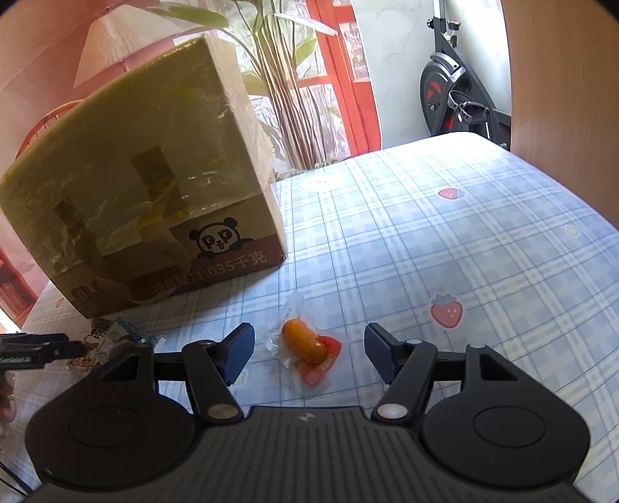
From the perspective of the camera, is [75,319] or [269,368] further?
[75,319]

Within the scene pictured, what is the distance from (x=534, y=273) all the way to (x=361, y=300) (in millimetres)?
153

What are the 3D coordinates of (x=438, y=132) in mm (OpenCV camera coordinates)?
(661, -612, 1234)

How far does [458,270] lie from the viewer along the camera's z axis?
0.708 ft

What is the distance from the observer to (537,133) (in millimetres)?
299

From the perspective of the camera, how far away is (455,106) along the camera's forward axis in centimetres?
71.0

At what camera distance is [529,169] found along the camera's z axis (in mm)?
292

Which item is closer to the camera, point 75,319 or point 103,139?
point 103,139

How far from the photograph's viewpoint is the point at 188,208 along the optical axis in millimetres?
229

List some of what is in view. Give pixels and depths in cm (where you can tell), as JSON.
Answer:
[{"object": "orange sausage-shaped snack", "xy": [304, 344], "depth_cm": 19.3}, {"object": "exercise bike", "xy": [453, 97], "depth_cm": 73.4}, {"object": "wooden panel", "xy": [565, 89]}]

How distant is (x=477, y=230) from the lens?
0.789 feet

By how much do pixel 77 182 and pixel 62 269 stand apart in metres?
0.124

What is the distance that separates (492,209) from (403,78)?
4.774 ft

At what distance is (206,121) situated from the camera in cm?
18.8

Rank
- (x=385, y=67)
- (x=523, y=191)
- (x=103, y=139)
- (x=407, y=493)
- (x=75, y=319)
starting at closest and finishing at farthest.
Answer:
1. (x=407, y=493)
2. (x=103, y=139)
3. (x=523, y=191)
4. (x=75, y=319)
5. (x=385, y=67)

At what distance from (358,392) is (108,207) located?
0.826 ft

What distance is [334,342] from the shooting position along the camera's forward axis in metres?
0.187

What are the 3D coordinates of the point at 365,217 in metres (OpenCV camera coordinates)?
(0.064, -0.042, 0.305)
